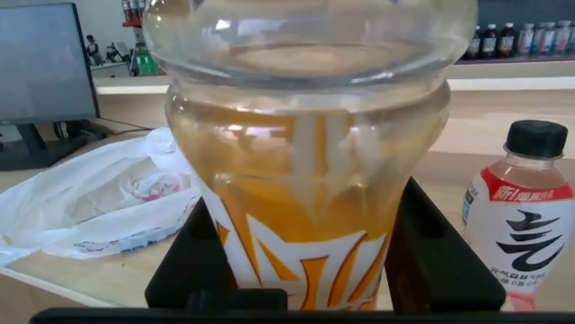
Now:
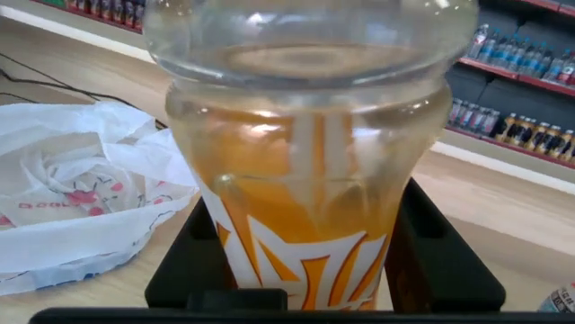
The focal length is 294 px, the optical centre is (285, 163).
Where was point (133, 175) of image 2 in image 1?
[183, 177]
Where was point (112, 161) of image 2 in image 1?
[163, 168]
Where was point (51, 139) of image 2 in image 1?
[133, 165]
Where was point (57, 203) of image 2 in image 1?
hidden
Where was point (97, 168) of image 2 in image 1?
[163, 178]
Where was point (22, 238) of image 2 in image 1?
[108, 220]
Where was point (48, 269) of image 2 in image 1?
[125, 238]
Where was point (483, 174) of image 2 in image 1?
[519, 102]
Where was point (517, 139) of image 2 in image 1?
out of view
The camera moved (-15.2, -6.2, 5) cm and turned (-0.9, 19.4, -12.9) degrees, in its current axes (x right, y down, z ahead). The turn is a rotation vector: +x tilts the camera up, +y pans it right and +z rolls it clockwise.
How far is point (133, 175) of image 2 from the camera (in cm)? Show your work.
In image 1: (183, 177)
Lens distortion: small
Corrected for the turn = (183, 177) rotated by (0.9, -19.4, 12.9) degrees = (52, 134)
Disparity in x = 52 - 133 = -81 px
Pixels from centre = 52 - 285 = -233 px
Depth = (focal length * move right - pixels from centre * move ahead) / disparity = (294 * (-15.2) - (-233) * 5) / (-81) = (-4468.8 - (-1165)) / (-81) = -3303.8 / (-81) = 40.8 cm
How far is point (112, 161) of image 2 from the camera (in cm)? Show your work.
In image 1: (163, 168)
Lens distortion: small
Corrected for the turn = (163, 168) rotated by (0.9, -19.4, 12.9) degrees = (25, 117)
Disparity in x = 25 - 112 = -87 px
Pixels from centre = 25 - 285 = -260 px
Depth = (focal length * move right - pixels from centre * move ahead) / disparity = (294 * (-15.2) - (-260) * 5) / (-87) = (-4468.8 - (-1300)) / (-87) = -3168.8 / (-87) = 36.4 cm
